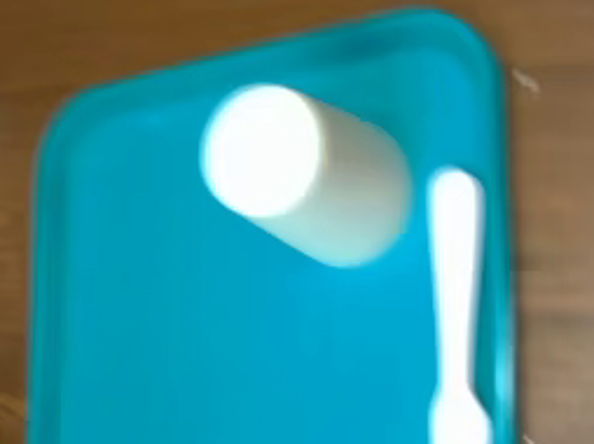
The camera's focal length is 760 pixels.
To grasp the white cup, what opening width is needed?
6.0 cm.
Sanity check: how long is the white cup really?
10.7 cm.
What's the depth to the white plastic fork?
35.6 cm.
